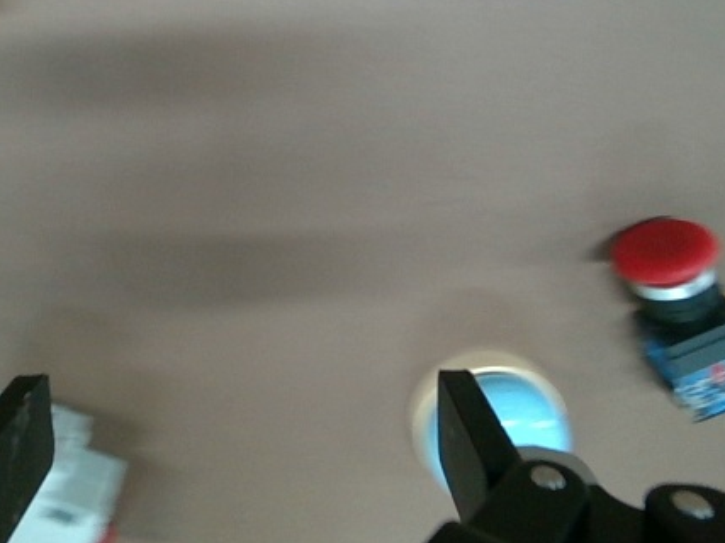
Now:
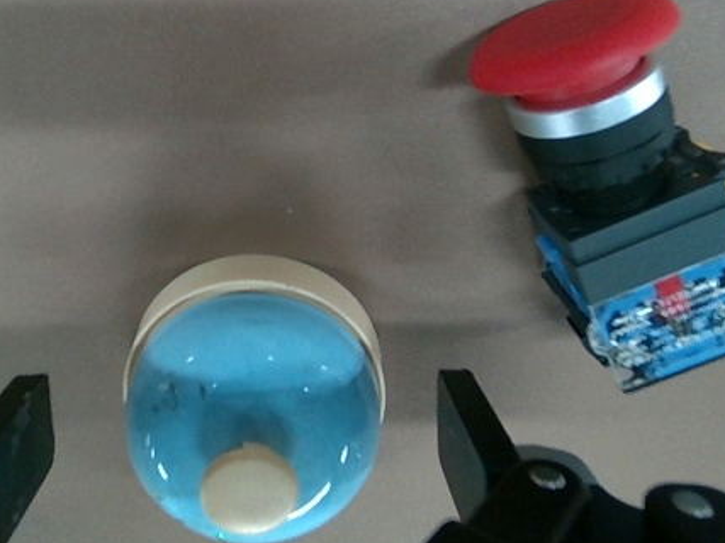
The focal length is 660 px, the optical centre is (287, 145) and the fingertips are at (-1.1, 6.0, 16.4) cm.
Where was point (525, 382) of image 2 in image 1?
[635, 416]
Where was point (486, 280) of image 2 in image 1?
[612, 361]
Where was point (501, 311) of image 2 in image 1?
[620, 377]
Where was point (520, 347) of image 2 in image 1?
[631, 396]
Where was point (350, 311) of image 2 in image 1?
[543, 381]
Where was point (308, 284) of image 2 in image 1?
[520, 366]
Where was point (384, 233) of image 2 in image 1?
[557, 337]
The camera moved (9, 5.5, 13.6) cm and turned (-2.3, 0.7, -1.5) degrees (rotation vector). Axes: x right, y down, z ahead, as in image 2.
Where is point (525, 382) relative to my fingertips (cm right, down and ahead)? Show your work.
Same point in image 1: (635, 416)
Lens distortion: small
Without the rotation = (635, 416) rotated by (2.3, -0.7, 1.5) degrees = (613, 393)
Parallax in x = 613 - 525 = 88 px
Pixels from centre = 613 - 287 = 326 px
Depth = (focal length * move right - pixels from centre * move ahead) / parallax = (660 * 9 - 326 * 13.6) / 88 = (5940 - 4433.6) / 88 = 1506.4 / 88 = 17.1 cm
Right of the camera ~ 6.3 cm
Down from the camera ~ 6.3 cm
From the fingertips = (right, down, depth) - fingertips = (6.3, 6.3, 17.1) - (-1.1, 6.0, 16.4) = (7.4, 0.3, 0.7) cm
If I closed now, would that point be between the fingertips? no
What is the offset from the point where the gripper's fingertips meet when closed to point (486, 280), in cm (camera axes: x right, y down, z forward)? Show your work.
Same point in image 1: (612, 361)
Lens distortion: small
Without the rotation = (612, 361) rotated by (2.3, -0.7, 1.5) degrees = (593, 339)
Parallax in x = 593 - 486 = 107 px
Pixels from centre = 593 - 287 = 306 px
Depth = (focal length * move right - pixels from centre * move ahead) / parallax = (660 * 9 - 306 * 13.6) / 107 = (5940 - 4161.6) / 107 = 1778.4 / 107 = 16.6 cm
Right of the camera = (x - centre x) * depth / focal length = (486 - 287) * 16.6 / 660 = 5.0 cm
Down from the camera = (y - centre y) * depth / focal length = (280 - 145) * 16.6 / 660 = 3.4 cm
From the fingertips = (right, down, depth) - fingertips = (5.0, 3.4, 16.6) - (-1.1, 6.0, 16.4) = (6.1, -2.6, 0.2) cm
If I closed now, would that point be between the fingertips? no
